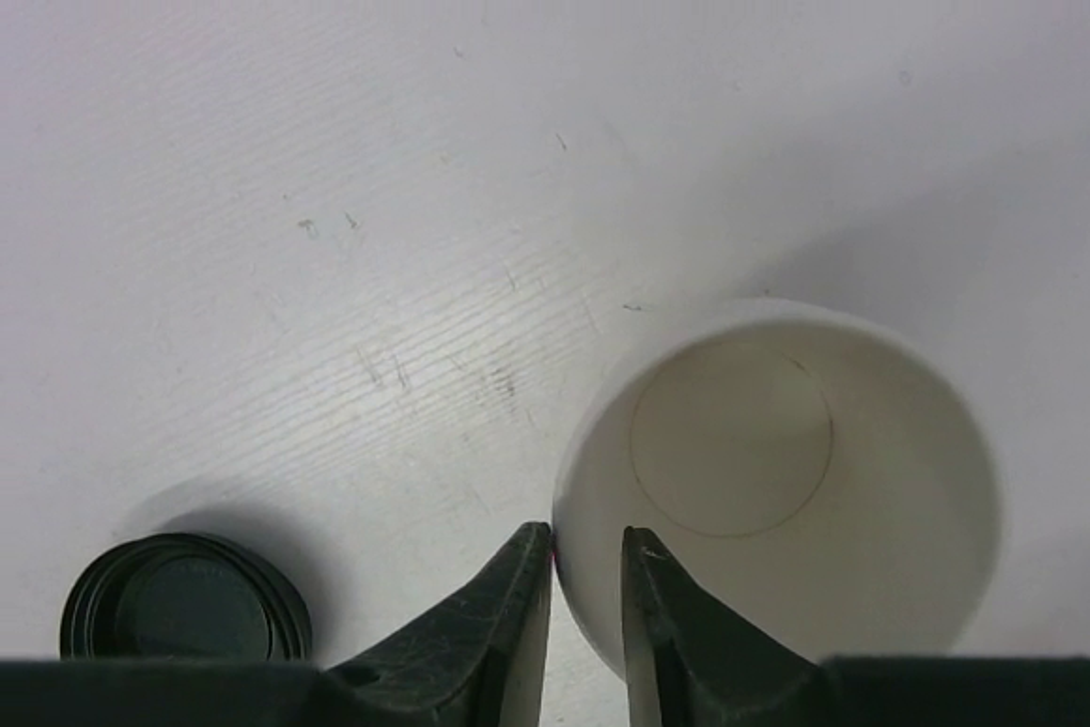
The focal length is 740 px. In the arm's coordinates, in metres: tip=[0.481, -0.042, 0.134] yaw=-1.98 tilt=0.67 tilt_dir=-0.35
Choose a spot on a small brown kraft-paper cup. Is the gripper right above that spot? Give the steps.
Small brown kraft-paper cup: at (809, 470)
Going straight down, the gripper lands at: (583, 541)
Gap right in the picture: about 0.063 m
Gap up in the picture: about -0.001 m
Picture right, in the arm's axes = (cos(yaw), sin(yaw)) = (cos(-1.98), sin(-1.98)) = (-0.398, -0.917)
Picture up, in the arm's axes = (-sin(yaw), cos(yaw)) = (0.917, -0.398)
Move = gap right * picture right + gap up * picture up = 0.063 * (-0.398, -0.917) + (-0.001) * (0.917, -0.398) = (-0.026, -0.057) m
Goal = tip + move = (0.481, -0.042) + (-0.026, -0.057) = (0.455, -0.099) m
Distance to move = sqrt((-0.026)^2 + (-0.057)^2) = 0.063 m
Lined up (within 0.02 m)? 0.063 >= 0.02, so no
